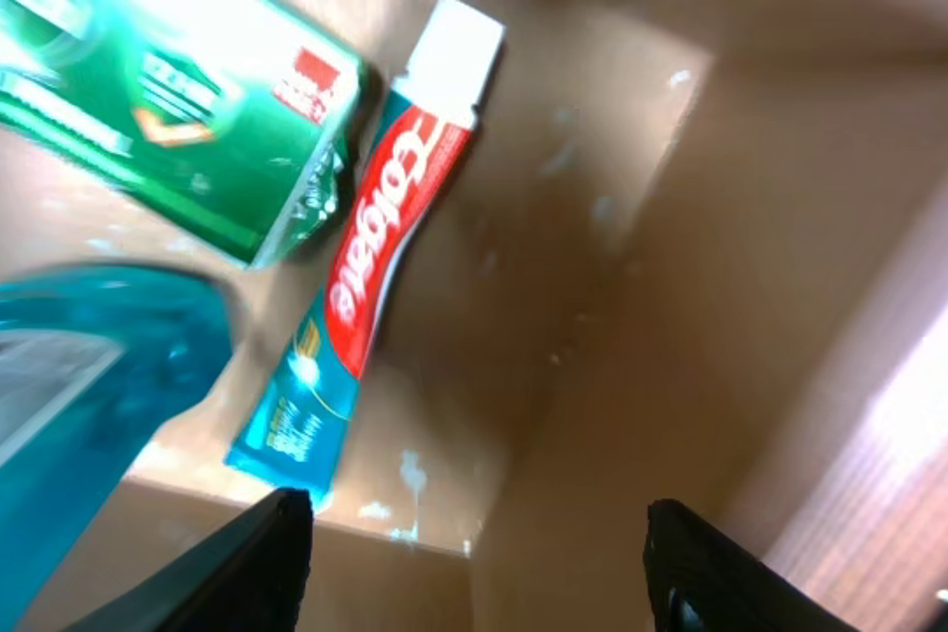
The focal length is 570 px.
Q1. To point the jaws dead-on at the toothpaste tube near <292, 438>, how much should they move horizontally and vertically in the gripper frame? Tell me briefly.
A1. Move 5.4 cm left and 3.4 cm down.

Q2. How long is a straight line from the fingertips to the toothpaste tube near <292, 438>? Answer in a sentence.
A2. From the fingertips, the distance to the toothpaste tube near <292, 438> comes to 9.1 cm.

